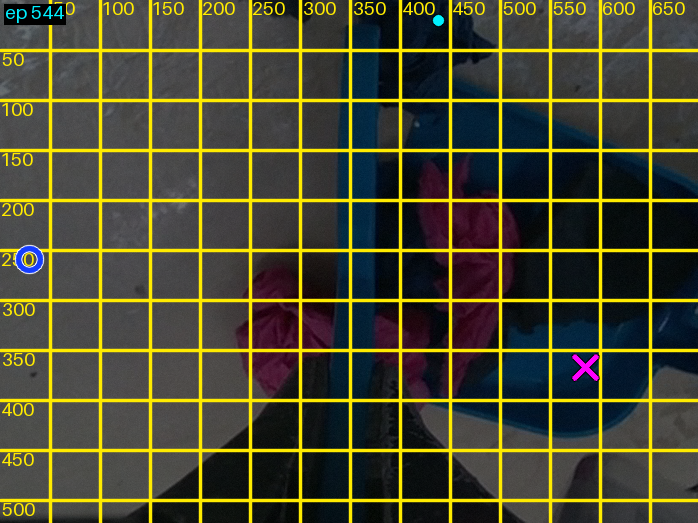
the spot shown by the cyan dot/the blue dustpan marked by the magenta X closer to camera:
The spot shown by the cyan dot.
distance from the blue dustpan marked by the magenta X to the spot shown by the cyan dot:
0.154 m.
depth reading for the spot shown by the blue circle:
0.251 m.
